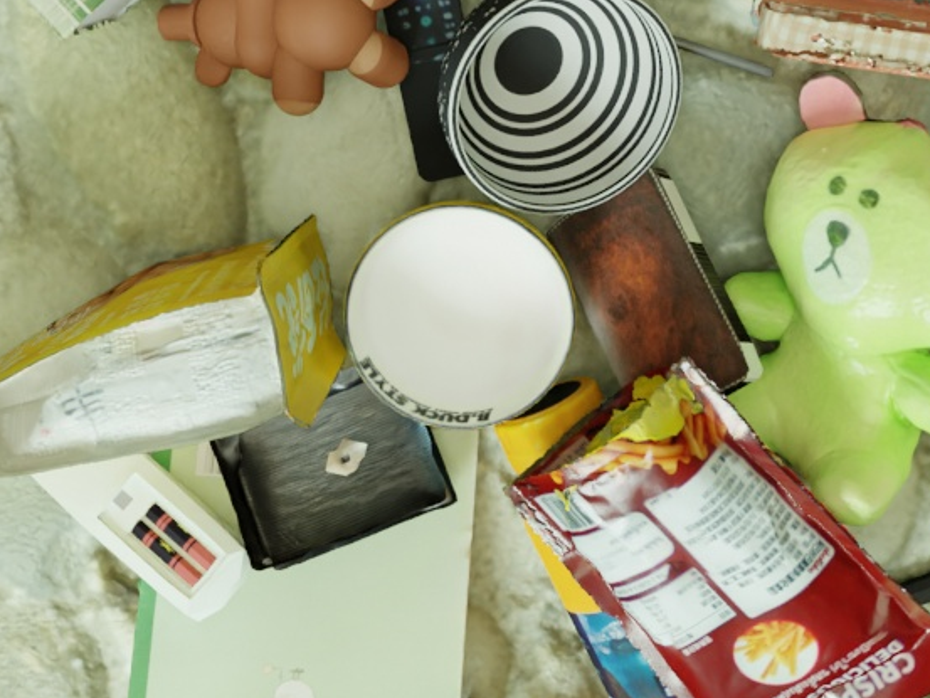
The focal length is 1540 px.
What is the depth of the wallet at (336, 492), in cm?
83.0
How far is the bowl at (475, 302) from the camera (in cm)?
80.5
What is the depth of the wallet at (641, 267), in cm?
78.9
